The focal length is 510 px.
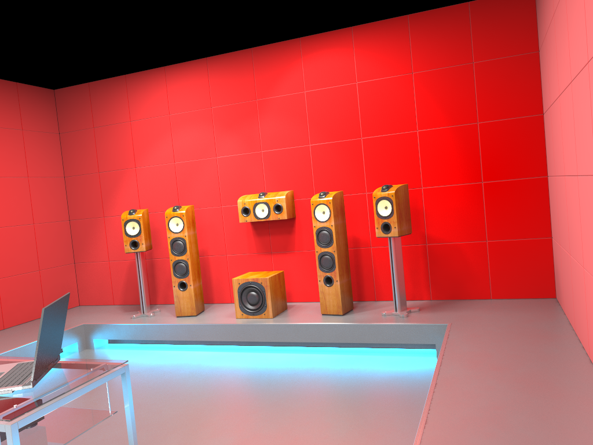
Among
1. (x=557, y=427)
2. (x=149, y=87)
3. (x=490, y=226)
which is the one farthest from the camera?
(x=149, y=87)

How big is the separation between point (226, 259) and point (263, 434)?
261 centimetres

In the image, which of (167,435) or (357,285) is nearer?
(167,435)

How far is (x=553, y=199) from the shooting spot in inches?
152

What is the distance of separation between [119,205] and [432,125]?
3.43 m

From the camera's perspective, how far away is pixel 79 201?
19.2 ft

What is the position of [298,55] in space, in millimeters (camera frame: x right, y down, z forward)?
(19, -1564, 4807)

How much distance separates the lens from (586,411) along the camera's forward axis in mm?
2206

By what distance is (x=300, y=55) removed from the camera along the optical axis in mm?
4799

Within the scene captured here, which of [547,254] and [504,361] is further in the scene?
[547,254]

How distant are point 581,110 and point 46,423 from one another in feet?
9.14

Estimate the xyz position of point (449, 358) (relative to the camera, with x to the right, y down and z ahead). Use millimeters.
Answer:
(896, 801, 3015)

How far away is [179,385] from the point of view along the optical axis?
3.72 meters

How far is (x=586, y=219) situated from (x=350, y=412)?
1.66m

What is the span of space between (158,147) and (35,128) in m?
1.41

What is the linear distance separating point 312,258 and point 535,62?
2.53 metres

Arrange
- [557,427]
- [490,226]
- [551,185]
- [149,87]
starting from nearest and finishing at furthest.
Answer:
[557,427] < [551,185] < [490,226] < [149,87]

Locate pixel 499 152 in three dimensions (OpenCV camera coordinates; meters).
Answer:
(1.69, -0.58, 4.27)

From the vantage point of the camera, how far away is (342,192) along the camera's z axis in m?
4.42

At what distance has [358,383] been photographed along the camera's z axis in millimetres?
3439

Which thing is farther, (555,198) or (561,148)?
(555,198)

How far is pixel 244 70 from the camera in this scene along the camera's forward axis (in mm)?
5011

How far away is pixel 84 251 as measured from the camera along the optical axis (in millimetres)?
5895
